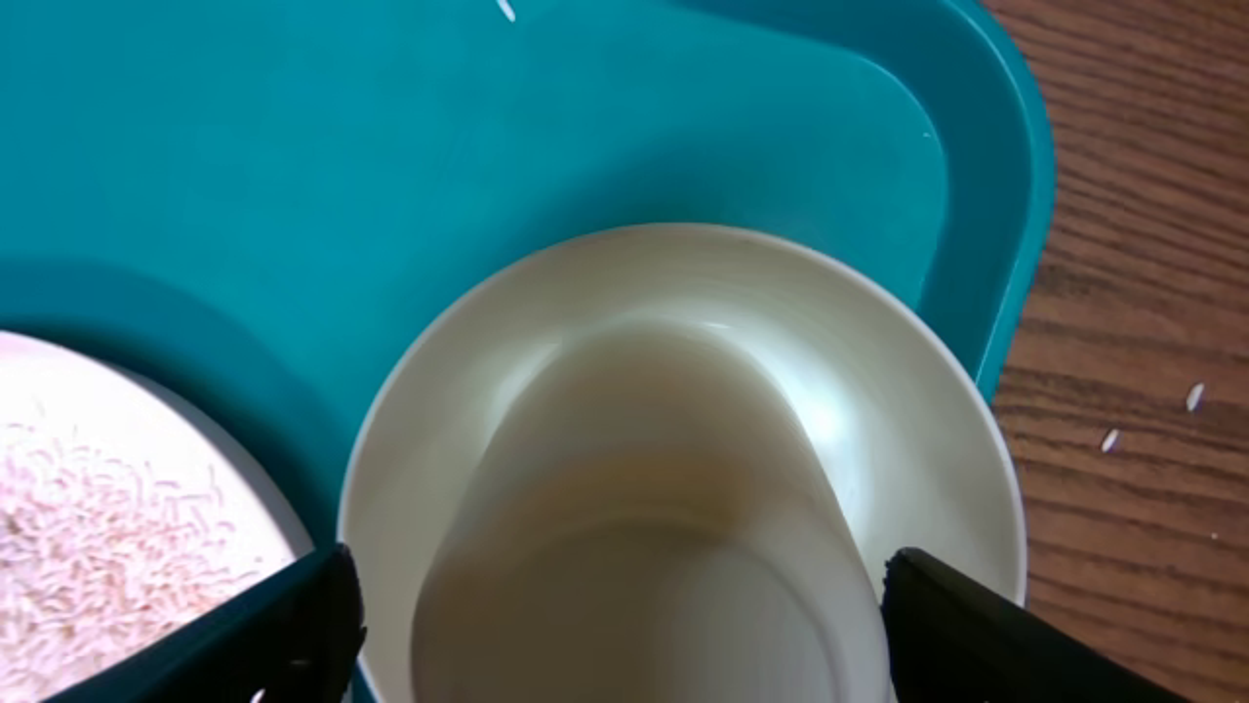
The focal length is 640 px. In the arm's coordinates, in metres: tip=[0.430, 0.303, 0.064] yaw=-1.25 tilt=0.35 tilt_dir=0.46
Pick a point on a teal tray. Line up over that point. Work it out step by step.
Teal tray: at (287, 163)
Spot straight below the gripper: (617, 581)
Gap right in the image ~ -0.090 m
Gap up in the image ~ 0.076 m
Image right, in the arm's axes = (cos(yaw), sin(yaw)) = (cos(-1.25), sin(-1.25)) = (0.315, -0.949)
Image up, in the arm's axes = (-sin(yaw), cos(yaw)) = (0.949, 0.315)
Move = gap right * image right + gap up * image up = -0.090 * (0.315, -0.949) + 0.076 * (0.949, 0.315) = (0.044, 0.109) m
Target = tip + move = (0.430, 0.303) + (0.044, 0.109) = (0.474, 0.412) m
Distance to move = sqrt(0.044**2 + 0.109**2) = 0.118 m
Lined up to begin with (within 0.02 m)? 0.118 >= 0.02, so no
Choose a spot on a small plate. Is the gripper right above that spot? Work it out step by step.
Small plate: at (666, 256)
Spot straight below the gripper: (617, 581)
Gap right in the image ~ 0.007 m
Gap up in the image ~ 0.049 m
Image right, in the arm's axes = (cos(yaw), sin(yaw)) = (cos(-1.25), sin(-1.25)) = (0.315, -0.949)
Image up, in the arm's axes = (-sin(yaw), cos(yaw)) = (0.949, 0.315)
Move = gap right * image right + gap up * image up = 0.007 * (0.315, -0.949) + 0.049 * (0.949, 0.315) = (0.049, 0.009) m
Target = tip + move = (0.430, 0.303) + (0.049, 0.009) = (0.479, 0.312) m
Distance to move = sqrt(0.049**2 + 0.009**2) = 0.050 m
Lined up (within 0.02 m)? 0.050 >= 0.02, so no
